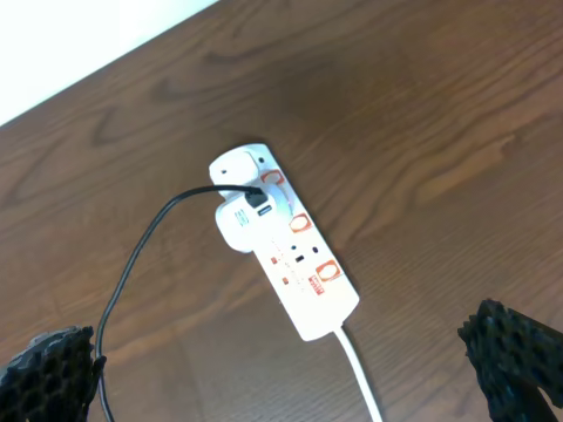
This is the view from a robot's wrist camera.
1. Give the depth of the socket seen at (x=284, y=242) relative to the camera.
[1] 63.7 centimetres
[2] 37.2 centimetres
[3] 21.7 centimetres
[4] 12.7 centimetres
[2] 37.2 centimetres
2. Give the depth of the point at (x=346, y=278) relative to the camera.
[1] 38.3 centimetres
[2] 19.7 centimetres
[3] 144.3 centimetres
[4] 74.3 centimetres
[1] 38.3 centimetres
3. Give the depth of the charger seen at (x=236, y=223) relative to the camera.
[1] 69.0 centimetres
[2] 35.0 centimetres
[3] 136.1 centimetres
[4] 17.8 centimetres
[2] 35.0 centimetres
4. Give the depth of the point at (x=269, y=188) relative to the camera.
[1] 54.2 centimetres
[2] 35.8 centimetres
[2] 35.8 centimetres
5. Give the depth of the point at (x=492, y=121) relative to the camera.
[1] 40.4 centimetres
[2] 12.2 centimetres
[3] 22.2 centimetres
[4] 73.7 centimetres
[1] 40.4 centimetres
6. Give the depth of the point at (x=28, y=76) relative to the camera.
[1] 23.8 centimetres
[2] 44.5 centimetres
[2] 44.5 centimetres
